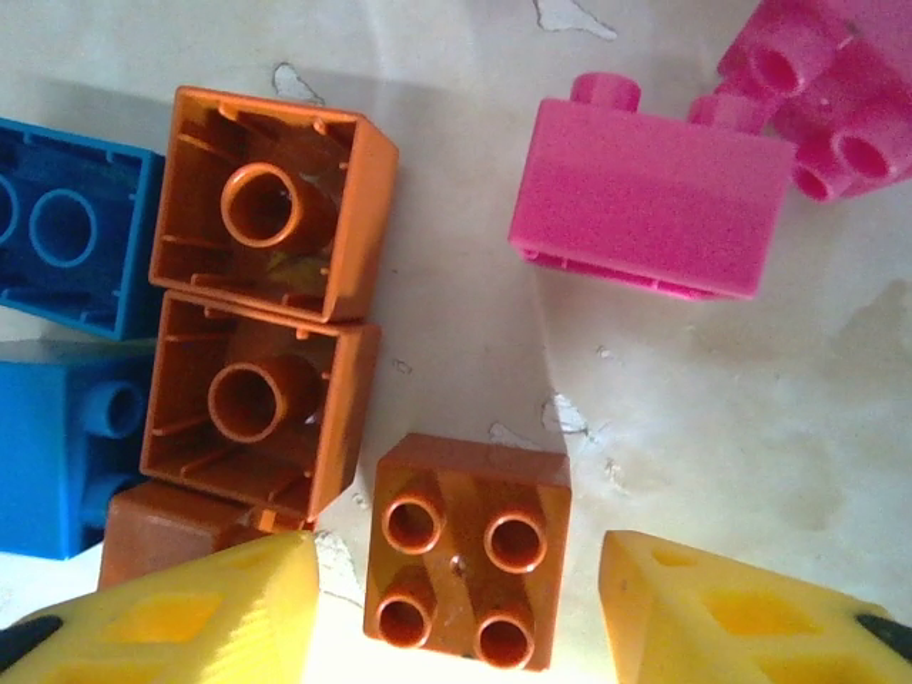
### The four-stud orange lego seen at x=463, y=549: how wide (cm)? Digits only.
3.1

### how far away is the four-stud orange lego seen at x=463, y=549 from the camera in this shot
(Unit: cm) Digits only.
9.0

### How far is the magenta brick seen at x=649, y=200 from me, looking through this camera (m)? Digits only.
0.069

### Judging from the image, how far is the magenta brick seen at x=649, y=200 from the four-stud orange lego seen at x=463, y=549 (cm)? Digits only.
5.9

